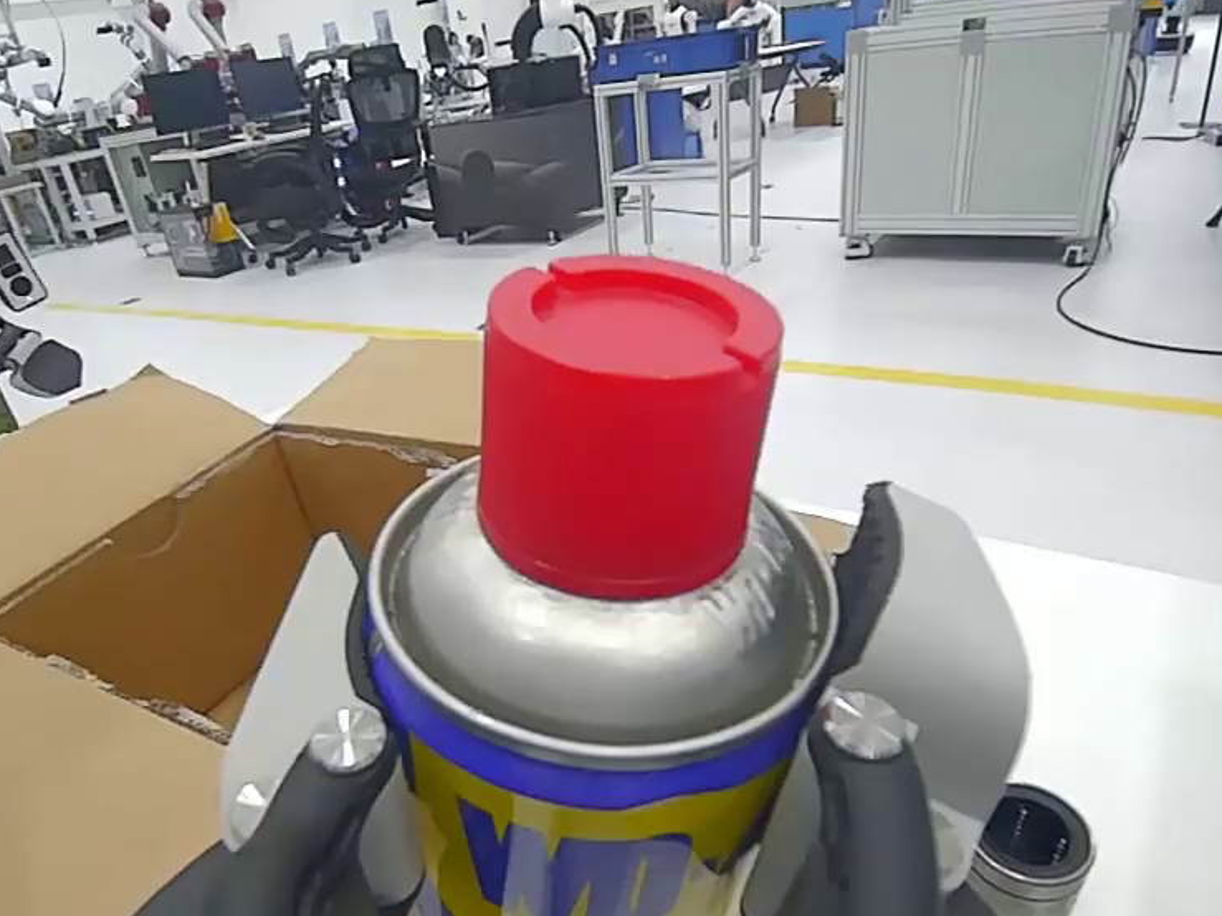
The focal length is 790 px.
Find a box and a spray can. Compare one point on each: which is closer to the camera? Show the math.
Box: at (817, 103), depth ≈ 523.5 cm
Spray can: at (604, 637), depth ≈ 8.4 cm
Depths: 8.4 < 523.5
Closer: spray can
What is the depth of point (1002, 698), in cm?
8.7
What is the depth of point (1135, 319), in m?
2.49
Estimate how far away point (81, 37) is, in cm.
584.8
